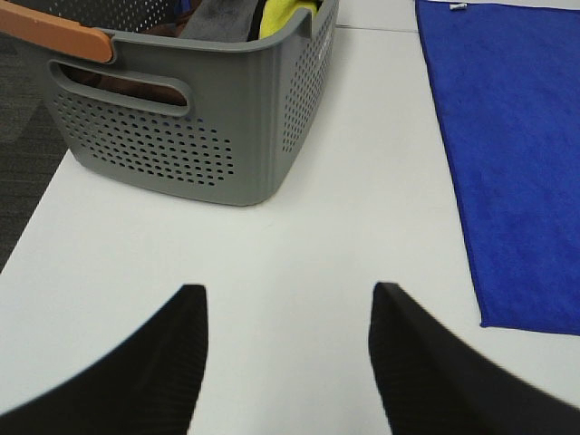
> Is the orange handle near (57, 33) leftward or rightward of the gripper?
left
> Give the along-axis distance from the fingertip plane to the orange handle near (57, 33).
24.8 centimetres
